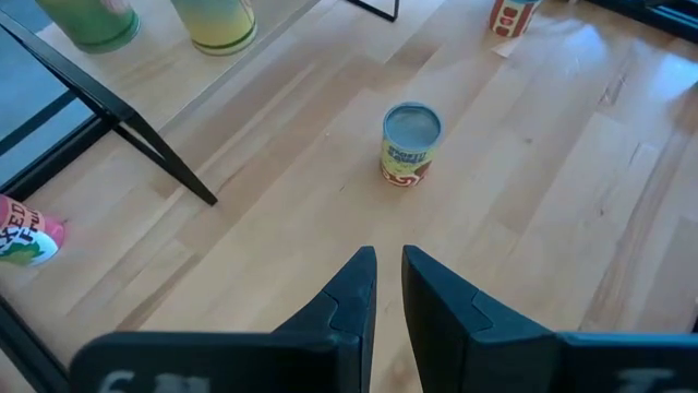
The segment joining the surface at <577, 158> and the surface at <515, 71> has a length of 15.9cm.
The segment joining the surface at <413, 319> and the surface at <506, 214> has a length of 37.9cm.
The segment joining the surface at <190, 308> and the surface at <621, 19> has a length of 75.3cm.
In camera coordinates, the surface at <621, 19> has a depth of 55.8cm.
Along the camera's viewing axis, the surface at <506, 214> is 42.5cm out.
